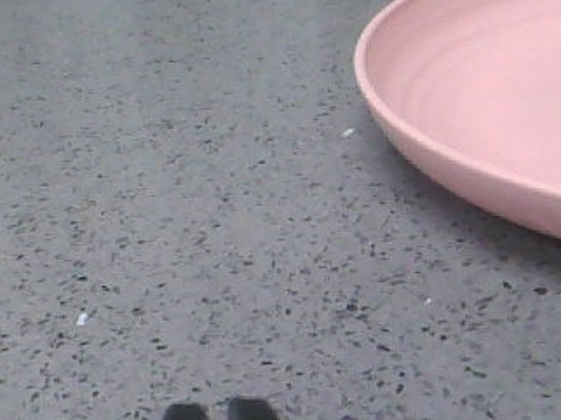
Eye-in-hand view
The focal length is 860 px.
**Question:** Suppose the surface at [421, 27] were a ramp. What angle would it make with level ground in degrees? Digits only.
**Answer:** 56

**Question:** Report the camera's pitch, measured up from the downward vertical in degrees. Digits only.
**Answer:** 59

